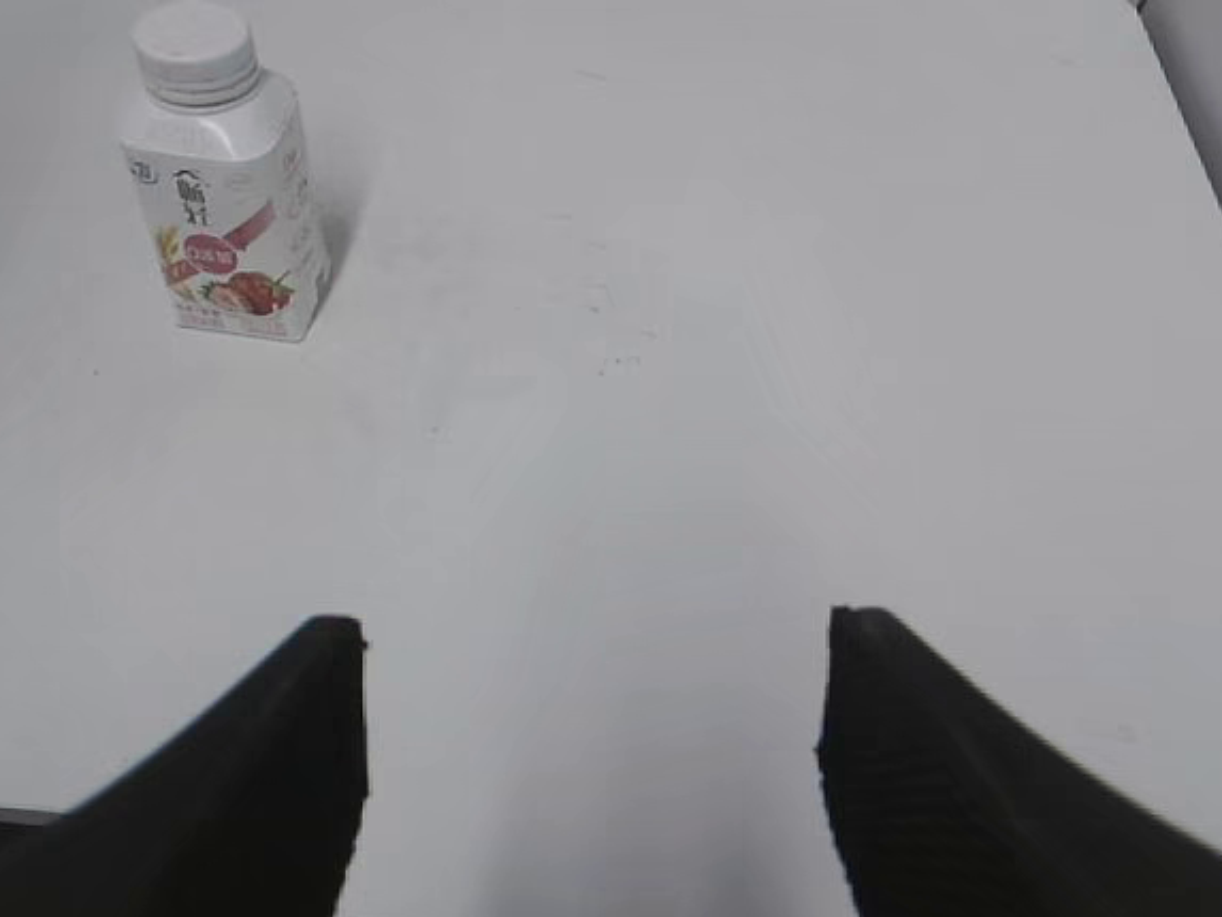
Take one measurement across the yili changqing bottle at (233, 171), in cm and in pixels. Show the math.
Physical size ~ 6.3 cm
Endpoints: (134, 191), (306, 157)
Size in the image = sqrt((306 - 134)**2 + (191 - 157)**2) = 175 px
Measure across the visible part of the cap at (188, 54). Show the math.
Physical size ~ 4.0 cm
Endpoints: (139, 67), (252, 38)
Size in the image = sqrt((252 - 139)**2 + (67 - 38)**2) = 117 px
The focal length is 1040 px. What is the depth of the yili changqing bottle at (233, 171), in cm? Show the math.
Distance from the camera = focal length * physical size / size in the image = 1040 * 6.3 / 175 = 37.4 cm
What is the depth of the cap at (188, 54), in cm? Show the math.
Distance from the camera = focal length * physical size / size in the image = 1040 * 4.0 / 117 = 35.6 cm
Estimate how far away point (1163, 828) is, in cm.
7.8
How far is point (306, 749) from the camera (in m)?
0.096
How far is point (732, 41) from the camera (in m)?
0.616
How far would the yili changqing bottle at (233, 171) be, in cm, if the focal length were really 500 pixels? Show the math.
Distance from the camera = focal length * physical size / size in the image = 500 * 6.3 / 175 = 18.0 cm
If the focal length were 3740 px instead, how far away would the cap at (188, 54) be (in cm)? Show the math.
Distance from the camera = focal length * physical size / size in the image = 3740 * 4.0 / 117 = 127.9 cm
